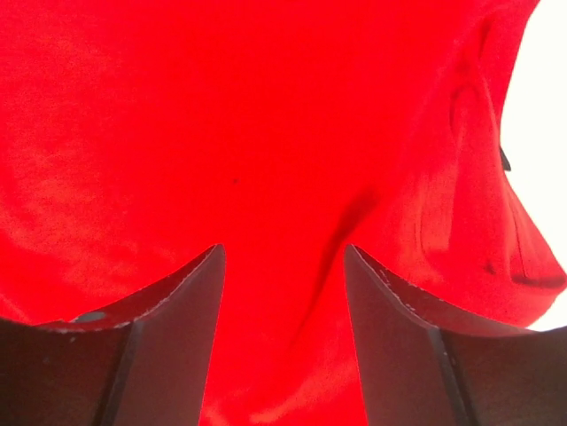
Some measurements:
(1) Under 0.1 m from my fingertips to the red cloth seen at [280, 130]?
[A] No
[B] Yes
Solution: B
